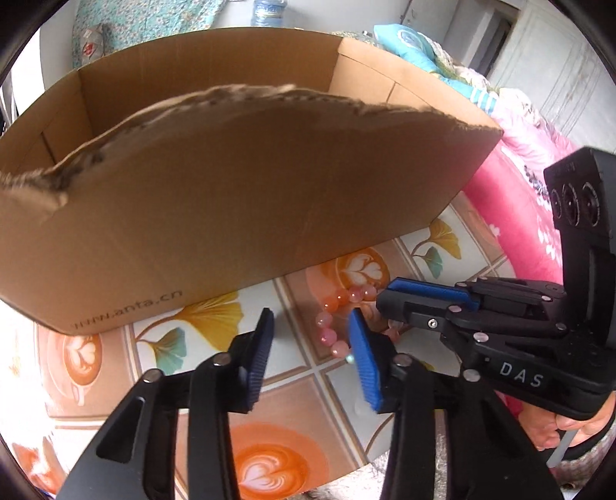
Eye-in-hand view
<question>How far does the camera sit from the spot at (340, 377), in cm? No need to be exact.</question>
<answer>Somewhere near 12 cm.</answer>
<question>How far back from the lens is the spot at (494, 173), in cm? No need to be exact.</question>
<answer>Around 25 cm.</answer>
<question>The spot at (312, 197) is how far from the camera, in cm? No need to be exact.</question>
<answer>8 cm from the camera.</answer>
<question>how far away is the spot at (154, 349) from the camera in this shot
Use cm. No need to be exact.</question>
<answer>Around 10 cm.</answer>
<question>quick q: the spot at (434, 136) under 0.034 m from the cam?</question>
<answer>No.</answer>
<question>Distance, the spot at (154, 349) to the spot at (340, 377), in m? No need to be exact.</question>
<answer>It's about 0.10 m.</answer>
